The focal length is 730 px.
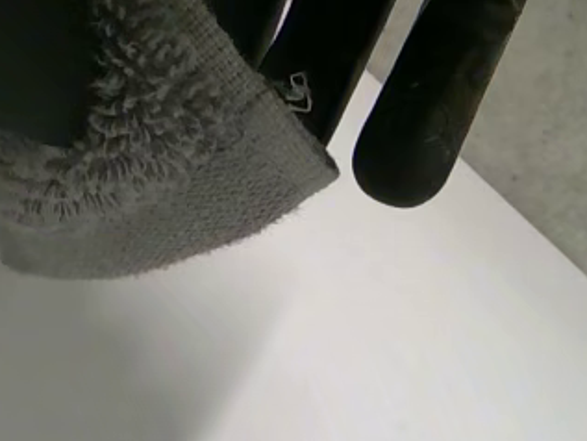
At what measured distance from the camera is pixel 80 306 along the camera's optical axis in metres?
0.202

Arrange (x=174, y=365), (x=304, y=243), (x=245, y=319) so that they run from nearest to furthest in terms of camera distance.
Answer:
1. (x=174, y=365)
2. (x=245, y=319)
3. (x=304, y=243)

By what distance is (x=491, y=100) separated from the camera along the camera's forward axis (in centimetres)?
63.5

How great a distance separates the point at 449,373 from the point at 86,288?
0.593ft

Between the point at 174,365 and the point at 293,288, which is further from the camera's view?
the point at 293,288

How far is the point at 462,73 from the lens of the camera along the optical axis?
0.122m

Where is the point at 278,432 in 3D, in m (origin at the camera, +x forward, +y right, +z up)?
(0.225, -0.005, -0.064)

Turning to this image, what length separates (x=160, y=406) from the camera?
19.9cm

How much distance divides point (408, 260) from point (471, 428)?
0.102 meters

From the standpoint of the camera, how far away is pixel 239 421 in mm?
217

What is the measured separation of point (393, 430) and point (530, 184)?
42.3 centimetres

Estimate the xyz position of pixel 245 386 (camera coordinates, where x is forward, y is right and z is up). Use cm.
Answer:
(23.0, -1.5, -5.1)

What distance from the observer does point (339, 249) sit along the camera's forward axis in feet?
1.126

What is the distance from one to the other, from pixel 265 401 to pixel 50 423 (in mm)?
79

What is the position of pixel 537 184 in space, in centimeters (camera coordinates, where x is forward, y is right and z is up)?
(64.3, 20.0, 3.1)

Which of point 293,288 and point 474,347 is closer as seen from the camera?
point 293,288

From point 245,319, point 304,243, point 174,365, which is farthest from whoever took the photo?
point 304,243

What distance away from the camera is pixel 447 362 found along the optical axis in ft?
1.103

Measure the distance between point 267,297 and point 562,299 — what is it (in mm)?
332

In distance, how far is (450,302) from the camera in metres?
0.389

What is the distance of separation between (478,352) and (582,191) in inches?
12.47

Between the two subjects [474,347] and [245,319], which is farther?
[474,347]

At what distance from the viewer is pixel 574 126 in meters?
0.622
